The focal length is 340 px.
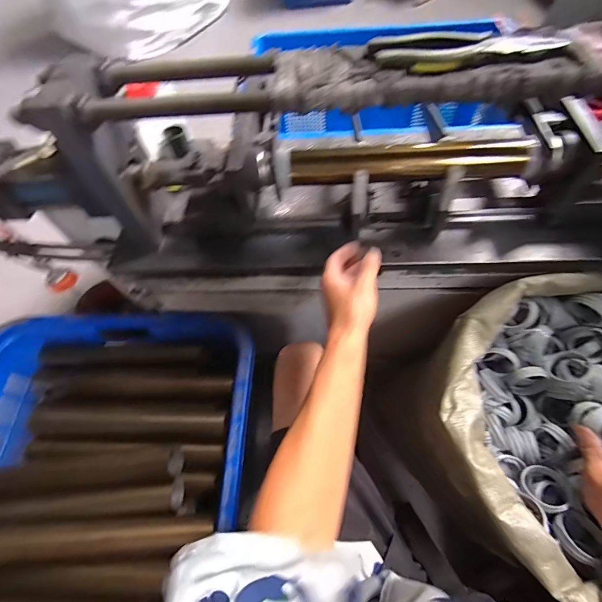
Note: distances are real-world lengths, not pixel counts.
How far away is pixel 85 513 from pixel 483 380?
27.17 inches

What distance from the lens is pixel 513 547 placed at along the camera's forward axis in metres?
0.409

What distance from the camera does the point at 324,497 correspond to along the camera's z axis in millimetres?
323

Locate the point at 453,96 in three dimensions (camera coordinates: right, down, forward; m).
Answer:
(0.163, -0.220, 0.360)

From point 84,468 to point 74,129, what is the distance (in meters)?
0.572

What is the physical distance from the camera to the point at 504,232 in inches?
22.48

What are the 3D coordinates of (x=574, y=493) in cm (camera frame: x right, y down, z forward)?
(37.4, 26.3, 45.9)

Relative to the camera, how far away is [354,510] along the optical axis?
18.91 inches

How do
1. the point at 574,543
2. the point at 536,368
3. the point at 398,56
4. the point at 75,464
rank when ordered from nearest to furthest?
the point at 398,56, the point at 574,543, the point at 536,368, the point at 75,464

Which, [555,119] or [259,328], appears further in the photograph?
[259,328]

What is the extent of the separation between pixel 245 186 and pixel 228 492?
475mm

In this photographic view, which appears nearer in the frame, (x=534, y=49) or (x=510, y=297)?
(x=534, y=49)

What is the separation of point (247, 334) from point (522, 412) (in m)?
0.499

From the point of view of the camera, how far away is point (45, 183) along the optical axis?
50.7cm

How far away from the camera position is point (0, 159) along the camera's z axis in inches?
20.19

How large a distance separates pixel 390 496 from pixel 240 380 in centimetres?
51.3

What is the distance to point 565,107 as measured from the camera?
46.4 cm

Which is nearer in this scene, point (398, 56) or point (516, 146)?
point (398, 56)

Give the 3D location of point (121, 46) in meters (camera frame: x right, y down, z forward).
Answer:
(-1.042, -1.476, 1.949)

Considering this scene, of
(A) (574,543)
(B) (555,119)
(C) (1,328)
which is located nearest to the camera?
(A) (574,543)

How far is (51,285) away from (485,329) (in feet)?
2.852

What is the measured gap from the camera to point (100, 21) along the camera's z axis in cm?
183.7

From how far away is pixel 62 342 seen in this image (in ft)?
2.399
